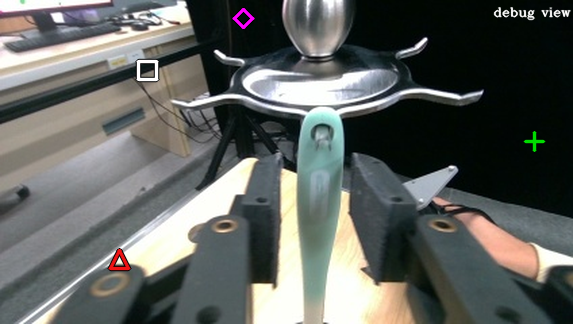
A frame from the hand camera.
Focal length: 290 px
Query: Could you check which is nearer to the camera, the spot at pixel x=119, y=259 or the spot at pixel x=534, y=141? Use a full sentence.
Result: For the spot at pixel x=119, y=259 versus the spot at pixel x=534, y=141, closer to the camera is the spot at pixel x=119, y=259.
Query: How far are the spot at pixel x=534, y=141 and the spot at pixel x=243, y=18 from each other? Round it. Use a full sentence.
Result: The distance of the spot at pixel x=534, y=141 from the spot at pixel x=243, y=18 is about 132 centimeters.
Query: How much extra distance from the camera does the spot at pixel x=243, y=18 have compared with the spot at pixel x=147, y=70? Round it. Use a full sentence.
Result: Relative to the camera, the spot at pixel x=243, y=18 is deeper than the spot at pixel x=147, y=70 by 25 centimeters.
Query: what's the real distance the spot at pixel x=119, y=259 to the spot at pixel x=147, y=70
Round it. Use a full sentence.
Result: The spot at pixel x=119, y=259 and the spot at pixel x=147, y=70 are 83 centimeters apart.
